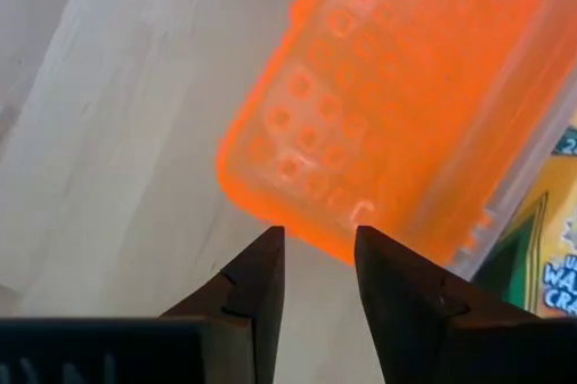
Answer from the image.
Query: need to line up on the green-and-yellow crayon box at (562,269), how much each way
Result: Right: 6.0 in / down: 2.6 in.
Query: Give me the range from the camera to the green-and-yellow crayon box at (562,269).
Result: 8.5 in.
